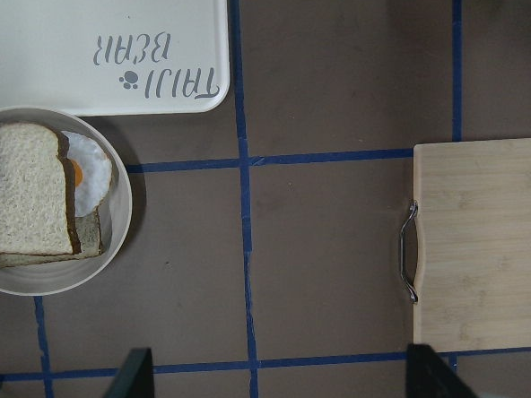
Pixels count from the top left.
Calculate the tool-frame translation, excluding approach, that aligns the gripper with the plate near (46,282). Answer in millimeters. left 231 millimeters, then down 59 millimeters
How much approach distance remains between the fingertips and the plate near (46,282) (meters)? 0.290 meters
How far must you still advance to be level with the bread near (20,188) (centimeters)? 27.5 centimeters
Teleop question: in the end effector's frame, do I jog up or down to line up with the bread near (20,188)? up
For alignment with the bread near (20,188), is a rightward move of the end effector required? no
